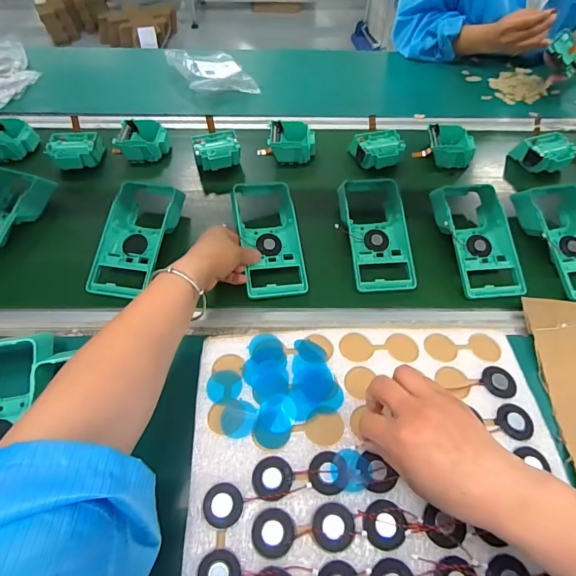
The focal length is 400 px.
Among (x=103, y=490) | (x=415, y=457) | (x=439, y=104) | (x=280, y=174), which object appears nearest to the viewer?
(x=103, y=490)

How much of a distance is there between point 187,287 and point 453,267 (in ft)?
1.198

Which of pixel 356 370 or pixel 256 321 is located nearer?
pixel 356 370

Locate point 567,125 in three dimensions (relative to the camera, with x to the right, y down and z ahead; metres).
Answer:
(0.559, -0.325, 0.801)

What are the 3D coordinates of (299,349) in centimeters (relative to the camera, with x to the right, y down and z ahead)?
(1.2, 6.3, 40.8)

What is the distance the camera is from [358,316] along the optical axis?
0.508 m

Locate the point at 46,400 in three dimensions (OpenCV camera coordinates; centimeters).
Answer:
(-16.9, 7.8, 28.0)

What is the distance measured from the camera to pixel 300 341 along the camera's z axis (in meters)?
0.415

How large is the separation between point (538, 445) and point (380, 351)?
162 mm

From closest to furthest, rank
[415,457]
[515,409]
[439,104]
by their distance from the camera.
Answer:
[415,457] < [515,409] < [439,104]

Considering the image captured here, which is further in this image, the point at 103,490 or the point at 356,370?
the point at 356,370

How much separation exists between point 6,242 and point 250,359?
1.405 ft

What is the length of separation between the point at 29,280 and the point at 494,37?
0.986 m

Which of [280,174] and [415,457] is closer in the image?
[415,457]

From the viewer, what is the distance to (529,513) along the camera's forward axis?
24.6 cm

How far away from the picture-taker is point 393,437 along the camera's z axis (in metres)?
0.286

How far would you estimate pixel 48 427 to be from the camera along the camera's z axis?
0.877 ft

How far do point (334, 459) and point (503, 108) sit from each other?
822 millimetres

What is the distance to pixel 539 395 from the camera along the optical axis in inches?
17.51

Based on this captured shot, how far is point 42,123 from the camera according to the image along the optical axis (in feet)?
2.593

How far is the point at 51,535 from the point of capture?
0.222 m

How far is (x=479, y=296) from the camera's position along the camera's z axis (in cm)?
52.3

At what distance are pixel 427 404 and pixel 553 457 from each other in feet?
0.525
